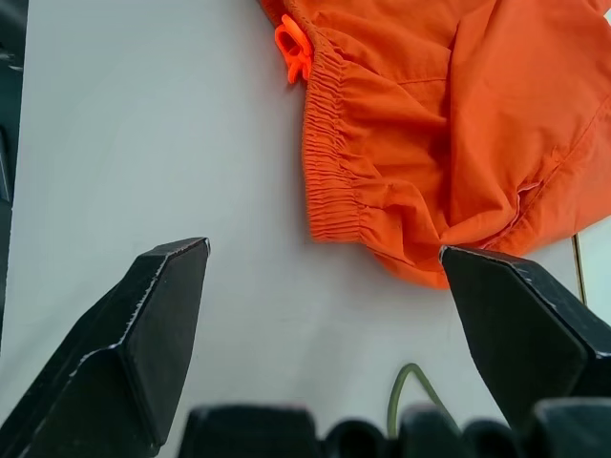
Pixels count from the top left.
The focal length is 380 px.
Looking from the camera, how much further away is the surface at (548, 133) than the gathered elastic waistband located at (328, 153)? -> 3.7 cm.
What distance separates the gathered elastic waistband located at (328, 153) from the surface at (566, 225)? -> 15.5 cm.
In three-dimensional space, how far apart are the surface at (226, 16) and the surface at (548, 133)? -> 19.9 cm.
What distance is the surface at (526, 250) from the camera at? -> 20.5 cm.
Depth check: which is nearer the camera, the surface at (566, 225) or the surface at (281, 243)? -> The surface at (281, 243).
Estimate the camera's range to the surface at (254, 30). -> 20.8 cm.
